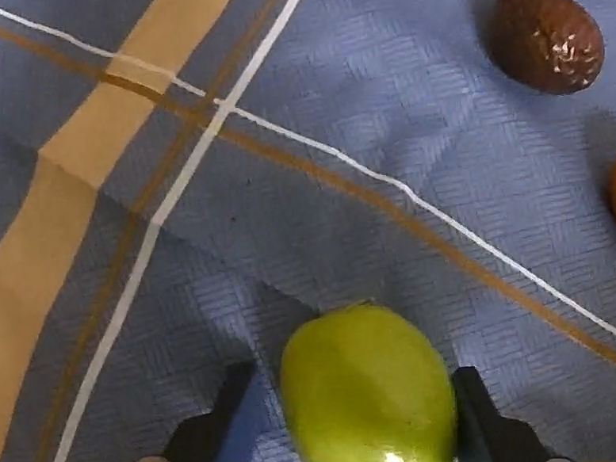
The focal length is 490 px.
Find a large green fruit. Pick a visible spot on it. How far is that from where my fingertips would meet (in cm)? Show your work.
Where the fingertips would meet: at (347, 371), depth ≈ 13.1 cm
Large green fruit: at (365, 391), depth ≈ 9.8 cm
Forward = object depth - fingertip depth = 9.8 - 13.1 = -3.3 cm
Right of the fingertips ≈ 0.4 cm
Down from the fingertips ≈ -0.4 cm
Distance = sqrt(forward^2 + right^2 + down^2) = sqrt((-3.3)^2 + 0.4^2 + (-0.4)^2) = 3.3 cm
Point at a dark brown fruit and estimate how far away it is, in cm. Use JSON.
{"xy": [541, 38], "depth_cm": 12.9}
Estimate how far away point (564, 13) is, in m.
0.129
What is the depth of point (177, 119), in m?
0.134
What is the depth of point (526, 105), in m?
0.146
